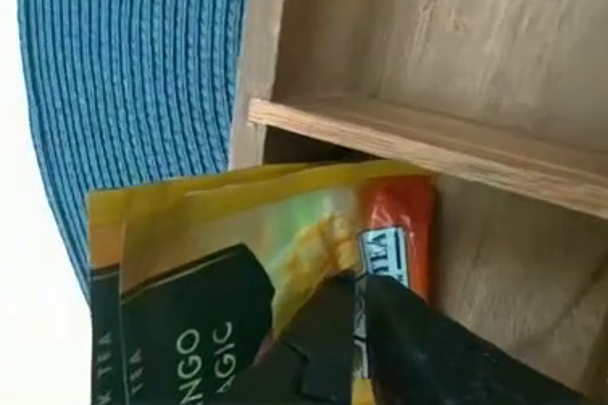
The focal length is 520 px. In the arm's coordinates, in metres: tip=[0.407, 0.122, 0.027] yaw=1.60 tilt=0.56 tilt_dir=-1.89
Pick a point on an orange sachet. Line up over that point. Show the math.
Orange sachet: at (244, 289)
Going straight down, the gripper lands at: (396, 257)
Gap right in the image ≈ -0.009 m
Gap up in the image ≈ 0.005 m, ignoring height (the point only appears below the landing spot because of the viewpoint)
Image right, in the arm's axes = (cos(yaw), sin(yaw)) = (cos(1.60), sin(1.60)) = (-0.029, 1.000)
Image up, in the arm's axes = (-sin(yaw), cos(yaw)) = (-1.000, -0.029)
Move = gap right * image right + gap up * image up = -0.009 * (-0.029, 1.000) + 0.005 * (-1.000, -0.029) = (-0.005, -0.009) m
Target = tip + move = (0.407, 0.122) + (-0.005, -0.009) = (0.402, 0.113) m
Distance to move = sqrt((-0.005)^2 + (-0.009)^2) = 0.010 m
Lined up before moving (within 0.02 m)? 0.010 < 0.02, so yes
